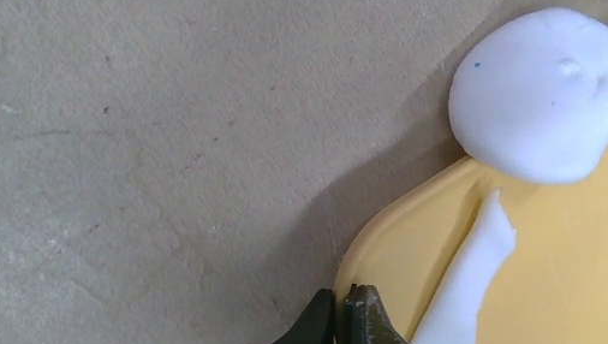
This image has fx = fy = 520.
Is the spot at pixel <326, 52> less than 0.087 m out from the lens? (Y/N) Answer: N
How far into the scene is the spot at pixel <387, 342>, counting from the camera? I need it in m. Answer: It's 0.101 m away.
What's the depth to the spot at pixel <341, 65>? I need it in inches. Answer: 5.9 in, roughly.
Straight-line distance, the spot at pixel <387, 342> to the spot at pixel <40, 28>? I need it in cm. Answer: I'd say 10.9 cm.
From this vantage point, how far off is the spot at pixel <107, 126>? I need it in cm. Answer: Roughly 14.0 cm.
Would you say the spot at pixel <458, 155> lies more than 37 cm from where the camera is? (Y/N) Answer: N
